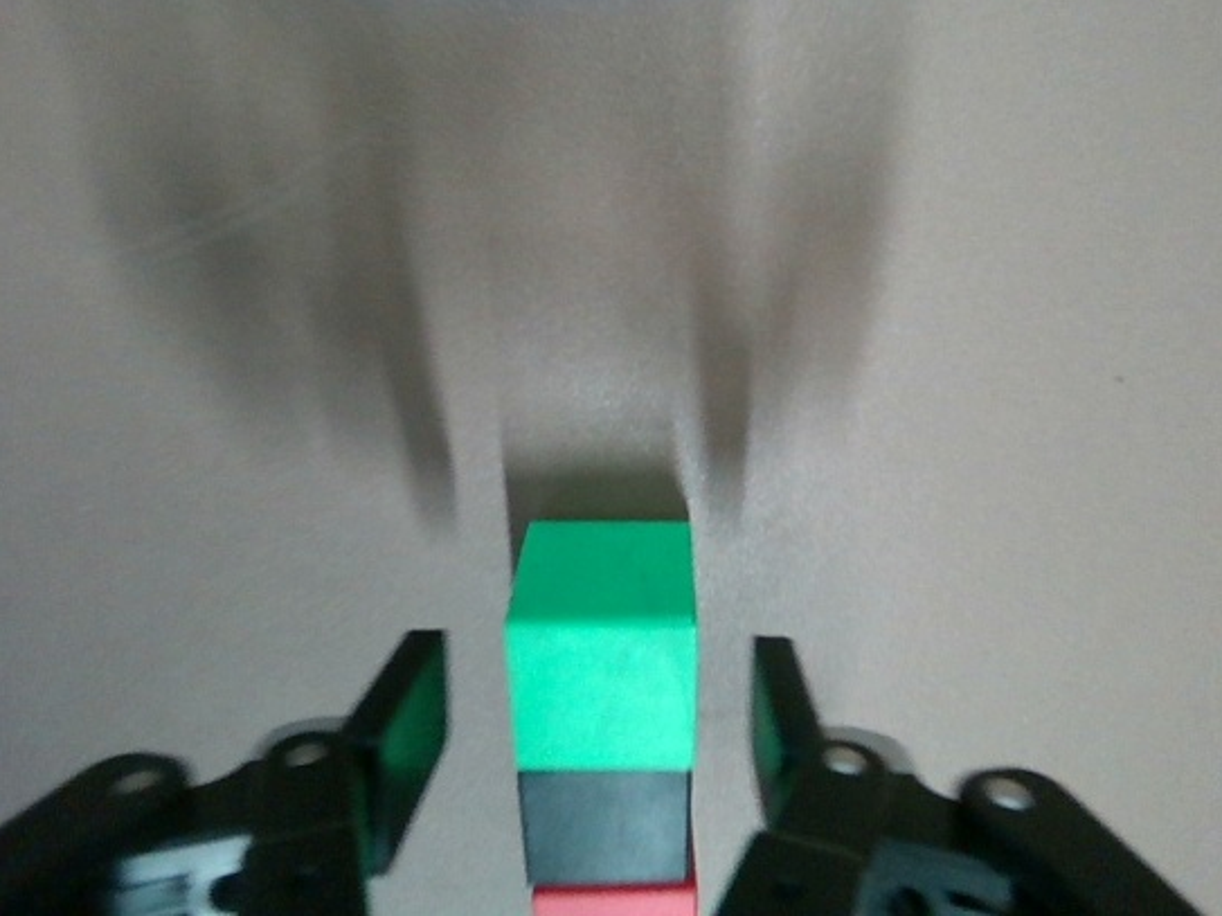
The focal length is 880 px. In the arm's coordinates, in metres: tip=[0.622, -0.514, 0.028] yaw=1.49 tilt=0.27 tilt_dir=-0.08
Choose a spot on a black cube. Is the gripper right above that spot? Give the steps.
Black cube: at (599, 827)
Going straight down, the gripper lands at: (598, 715)
Offset right in the image ≈ 0.000 m
Offset up in the image ≈ -0.015 m
Image right, in the arm's axes = (cos(yaw), sin(yaw)) = (cos(1.49), sin(1.49)) = (0.081, 0.997)
Image up, in the arm's axes = (-sin(yaw), cos(yaw)) = (-0.997, 0.081)
Move = offset right × image right + offset up × image up = 0.000 × (0.081, 0.997) + (-0.015) × (-0.997, 0.081) = (0.015, -0.001) m
New position = tip + move = (0.622, -0.514) + (0.015, -0.001) = (0.637, -0.515) m
Length of the move = √(0.015² + (-0.001)²) = 0.015 m
Lined up (within 0.02 m)? 0.015 < 0.02, so yes
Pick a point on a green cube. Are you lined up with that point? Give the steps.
Green cube: at (599, 642)
Going straight down, the gripper lands at: (598, 715)
Offset right in the image ≈ 0.002 m
Offset up in the image ≈ 0.025 m
Image right, in the arm's axes = (cos(yaw), sin(yaw)) = (cos(1.49), sin(1.49)) = (0.081, 0.997)
Image up, in the arm's axes = (-sin(yaw), cos(yaw)) = (-0.997, 0.081)
Move = offset right × image right + offset up × image up = 0.002 × (0.081, 0.997) + 0.025 × (-0.997, 0.081) = (-0.025, 0.004) m
New position = tip + move = (0.622, -0.514) + (-0.025, 0.004) = (0.597, -0.510) m
Length of the move = √((-0.025)² + 0.004²) = 0.025 m
Lined up (within 0.02 m)? 0.025 ≥ 0.02, so no
